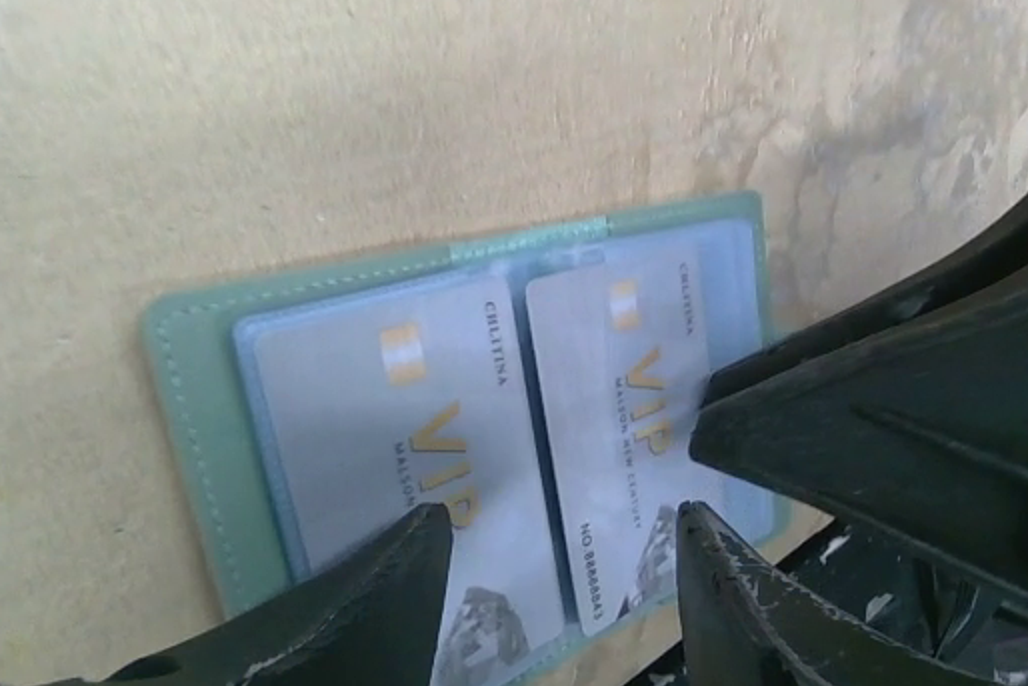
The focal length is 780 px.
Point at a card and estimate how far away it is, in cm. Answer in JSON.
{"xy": [387, 393], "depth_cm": 14.9}
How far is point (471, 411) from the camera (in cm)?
16.1
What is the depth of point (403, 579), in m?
0.108
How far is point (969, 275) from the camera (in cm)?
17.4
